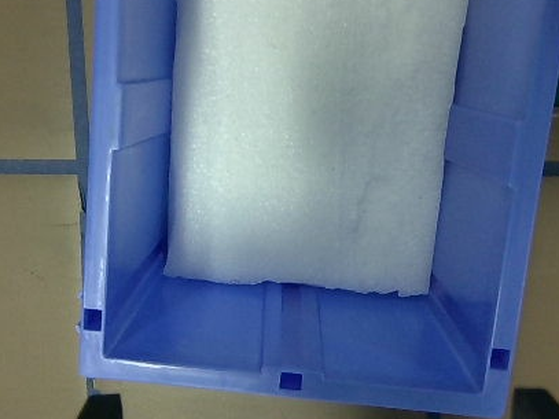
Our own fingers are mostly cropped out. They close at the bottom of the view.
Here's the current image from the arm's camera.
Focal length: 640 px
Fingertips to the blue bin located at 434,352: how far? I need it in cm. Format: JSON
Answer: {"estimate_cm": 19.7}
